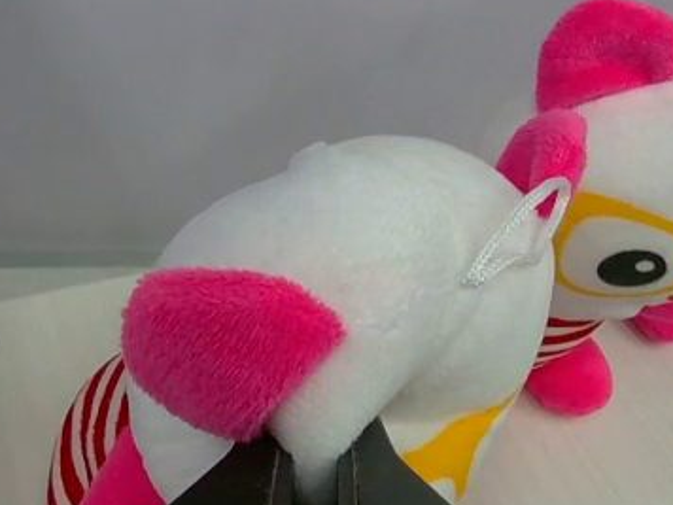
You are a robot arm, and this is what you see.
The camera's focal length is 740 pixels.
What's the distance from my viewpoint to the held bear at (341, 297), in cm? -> Roughly 11.5 centimeters from the viewpoint.
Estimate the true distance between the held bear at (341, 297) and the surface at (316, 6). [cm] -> Straight line: 53.8 centimeters.
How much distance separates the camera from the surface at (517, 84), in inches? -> That's 28.3 inches.
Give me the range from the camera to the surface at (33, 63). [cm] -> 59.6 centimeters, roughly.
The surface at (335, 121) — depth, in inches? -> Estimated at 28.0 inches.
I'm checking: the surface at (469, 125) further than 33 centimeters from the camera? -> yes
